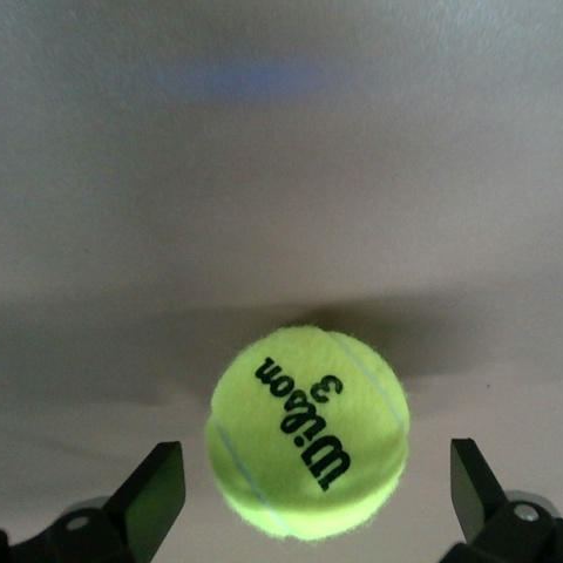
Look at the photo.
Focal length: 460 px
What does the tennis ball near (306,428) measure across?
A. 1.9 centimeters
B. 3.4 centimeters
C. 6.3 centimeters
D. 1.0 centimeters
C. 6.3 centimeters
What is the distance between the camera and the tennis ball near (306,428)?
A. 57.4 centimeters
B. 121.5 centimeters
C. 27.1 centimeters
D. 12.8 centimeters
D. 12.8 centimeters
